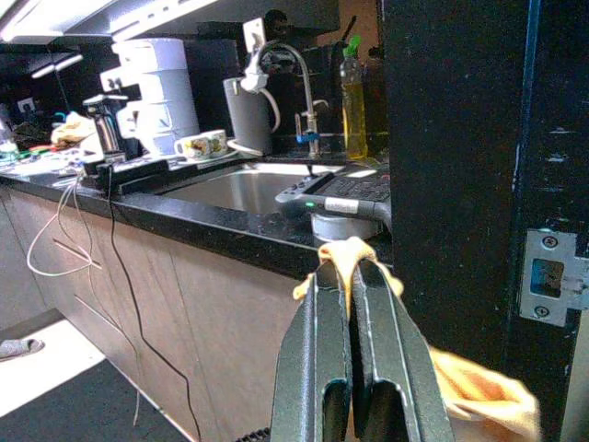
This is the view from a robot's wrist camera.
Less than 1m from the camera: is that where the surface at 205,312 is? yes
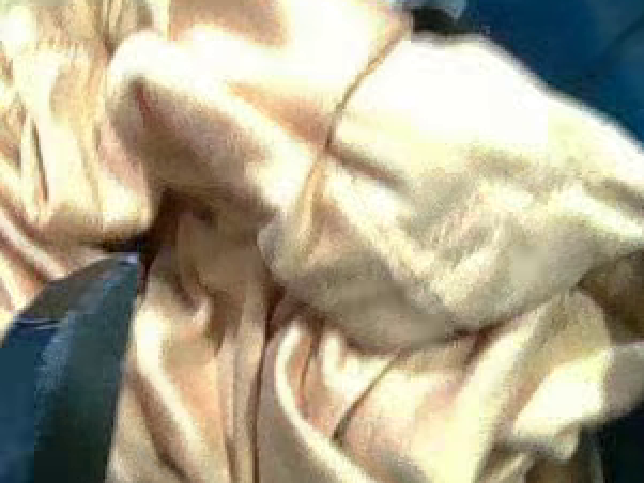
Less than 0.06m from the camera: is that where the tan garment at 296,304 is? no
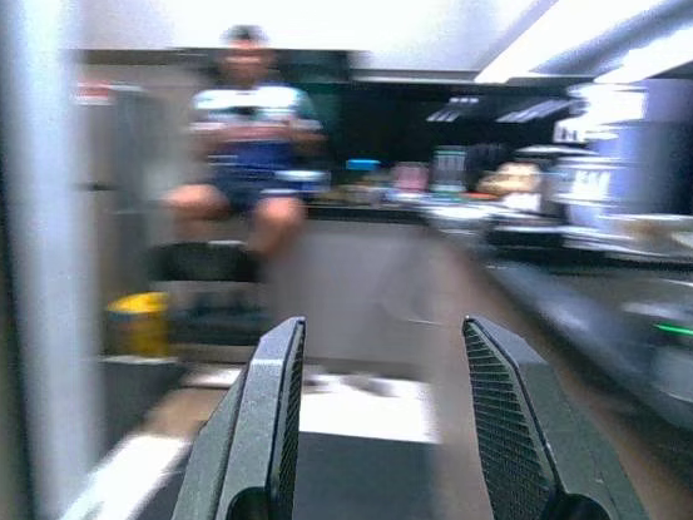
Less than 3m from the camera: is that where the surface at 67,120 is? yes
